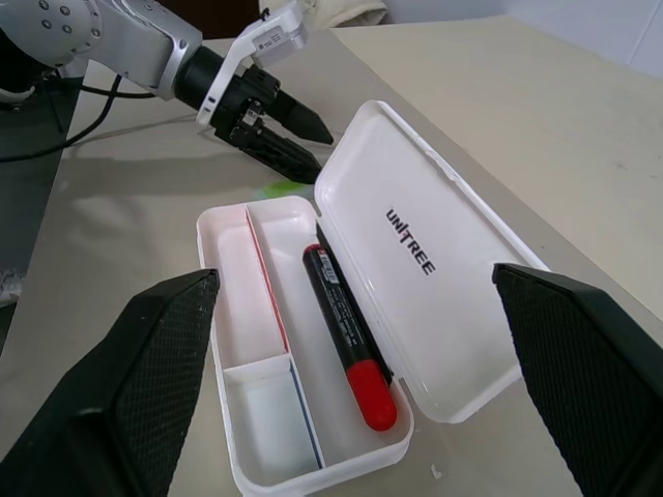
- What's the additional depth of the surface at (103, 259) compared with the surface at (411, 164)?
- 5.0 centimeters
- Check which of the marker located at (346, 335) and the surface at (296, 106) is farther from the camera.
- The surface at (296, 106)
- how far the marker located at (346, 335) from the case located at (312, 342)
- 2.5 centimeters
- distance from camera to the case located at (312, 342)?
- 23.2 centimeters
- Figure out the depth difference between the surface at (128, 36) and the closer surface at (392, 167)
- 3.8 centimeters
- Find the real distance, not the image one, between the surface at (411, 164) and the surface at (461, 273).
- 7.1 centimeters
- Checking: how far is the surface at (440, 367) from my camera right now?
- 19.4 centimeters
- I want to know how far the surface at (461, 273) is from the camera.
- 19.2 centimeters
